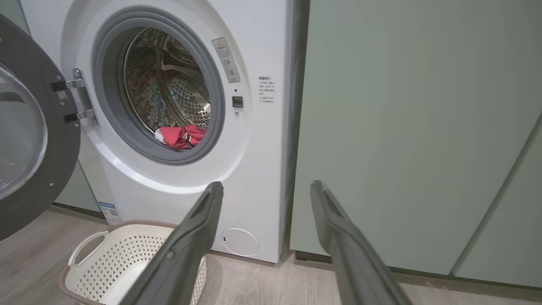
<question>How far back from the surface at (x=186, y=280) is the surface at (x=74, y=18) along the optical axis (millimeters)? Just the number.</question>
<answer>411</answer>
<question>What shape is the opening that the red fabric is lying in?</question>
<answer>Round, like a circle</answer>
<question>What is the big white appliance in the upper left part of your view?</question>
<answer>It is a front-loading washing machine.</answer>
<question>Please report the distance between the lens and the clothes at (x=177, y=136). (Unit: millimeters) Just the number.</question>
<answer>634</answer>
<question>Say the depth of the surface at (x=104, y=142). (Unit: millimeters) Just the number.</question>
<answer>612</answer>
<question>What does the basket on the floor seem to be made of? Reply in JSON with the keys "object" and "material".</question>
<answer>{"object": "basket", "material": "plastic"}</answer>
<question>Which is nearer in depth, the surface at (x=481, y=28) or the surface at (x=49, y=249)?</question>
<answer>surface at (x=481, y=28)</answer>
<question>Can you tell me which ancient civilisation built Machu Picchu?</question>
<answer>The Inca</answer>
